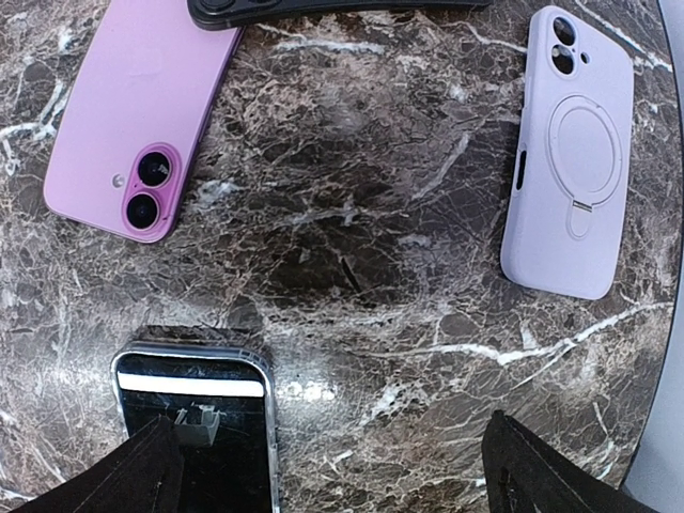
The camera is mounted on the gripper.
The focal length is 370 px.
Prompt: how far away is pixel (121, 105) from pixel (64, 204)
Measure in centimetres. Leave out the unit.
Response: 5.1

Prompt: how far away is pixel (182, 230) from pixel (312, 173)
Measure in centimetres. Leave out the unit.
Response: 6.0

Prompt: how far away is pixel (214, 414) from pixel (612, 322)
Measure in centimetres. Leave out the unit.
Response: 23.0

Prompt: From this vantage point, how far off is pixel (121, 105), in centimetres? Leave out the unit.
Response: 13.0

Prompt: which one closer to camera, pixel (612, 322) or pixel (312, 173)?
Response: pixel (312, 173)

